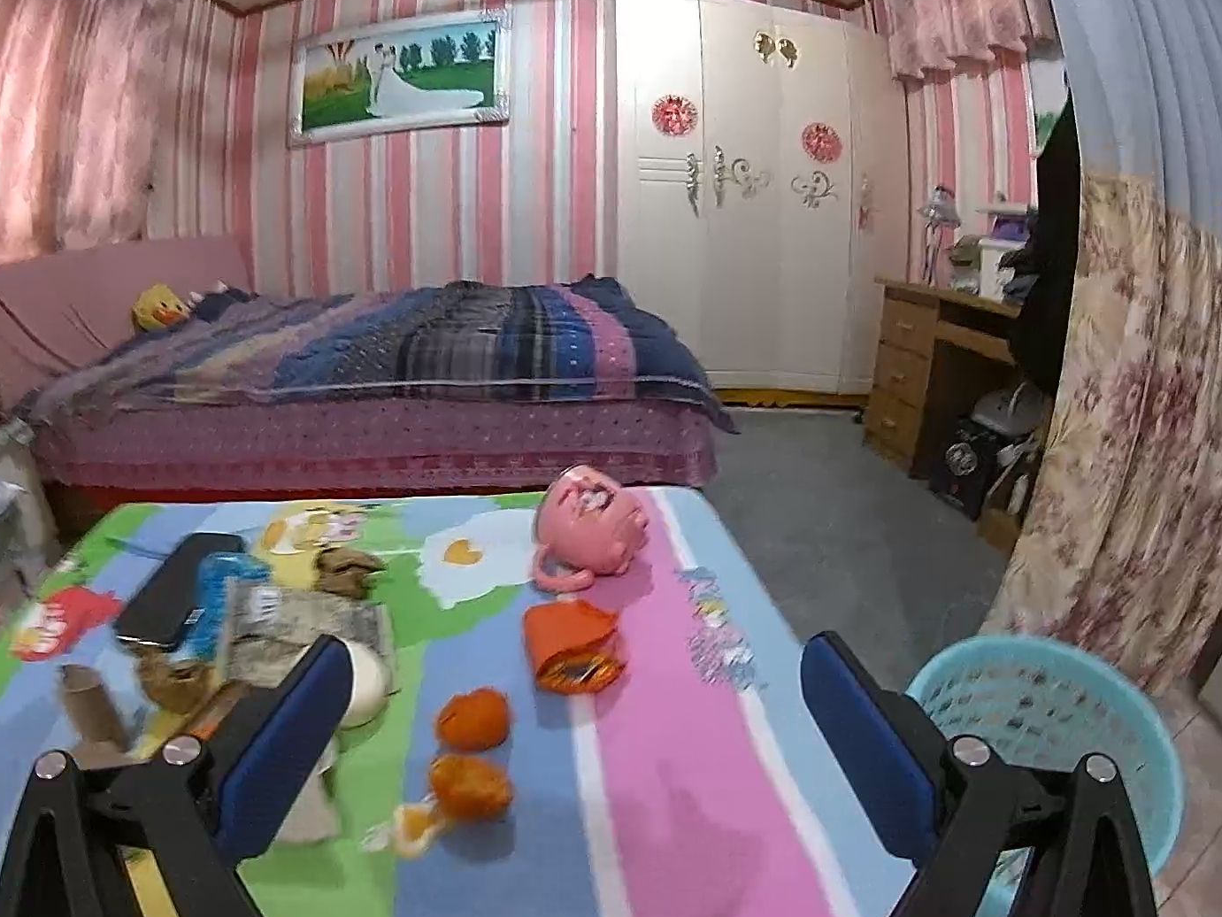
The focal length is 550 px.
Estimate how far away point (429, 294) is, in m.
2.354
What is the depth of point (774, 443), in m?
2.163
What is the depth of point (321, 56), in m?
2.270
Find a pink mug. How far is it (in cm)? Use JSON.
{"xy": [588, 523], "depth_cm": 41.6}
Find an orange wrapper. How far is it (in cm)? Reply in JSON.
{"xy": [573, 651], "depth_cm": 32.6}
